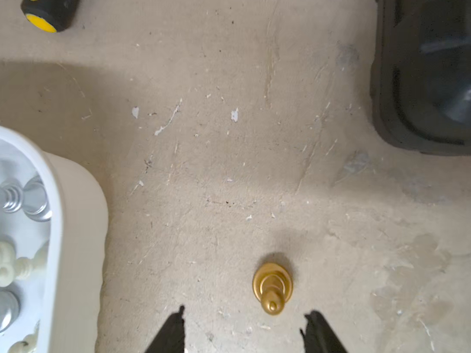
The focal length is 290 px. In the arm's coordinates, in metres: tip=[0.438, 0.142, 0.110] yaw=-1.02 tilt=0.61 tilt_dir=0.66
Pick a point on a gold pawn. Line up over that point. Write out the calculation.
Gold pawn: pixel (272, 278)
Spot straight below the gripper: (256, 271)
Error right in the image ≈ 0.010 m
Error up in the image ≈ -0.003 m
Image right, in the arm's axes = (cos(yaw), sin(yaw)) = (cos(-1.02), sin(-1.02)) = (0.523, -0.852)
Image up, in the arm's axes = (-sin(yaw), cos(yaw)) = (0.852, 0.523)
Move = error right × image right + error up × image up = 0.010 × (0.523, -0.852) + (-0.003) × (0.852, 0.523) = (0.003, -0.010) m
Goal = tip + move = (0.438, 0.142) + (0.003, -0.010) = (0.441, 0.132) m
Distance to move = √(0.003² + (-0.010)²) = 0.010 m
Lined up already (within 0.02 m)? 0.010 < 0.02, so yes
